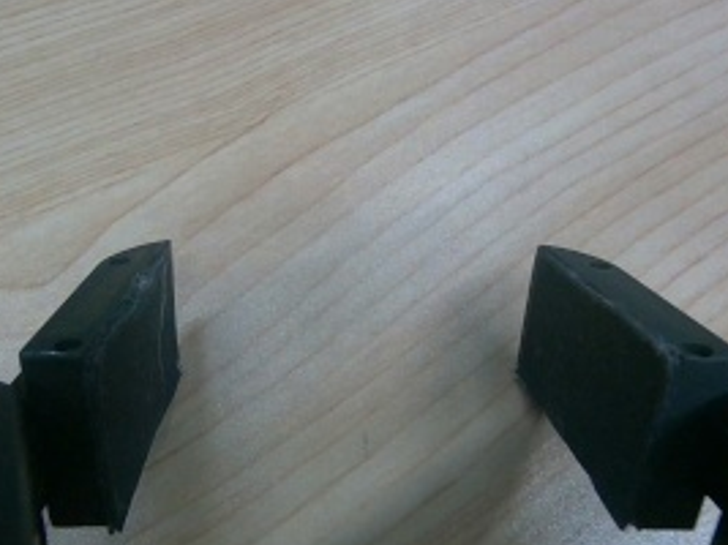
In this image, the depth of the spot at pixel x=167, y=363 is roughly 9.2 centimeters.
The range from the camera to the spot at pixel x=96, y=194 is 11.8 centimeters.
The distance from the camera to the spot at pixel x=361, y=538 comes out to 9.3 centimeters.
From the viewpoint of this photo, the spot at pixel x=9, y=83 is 12.9 centimeters away.
In this image, the depth of the spot at pixel x=685, y=137 is roughly 14.1 centimeters.
The distance from the camera to the spot at pixel x=677, y=336 is 7.1 centimeters.
The z-distance from the camera to the spot at pixel x=524, y=407 is 10.6 centimeters.
distance from the spot at pixel x=677, y=336 to the spot at pixel x=361, y=538 is roughly 5.4 centimeters
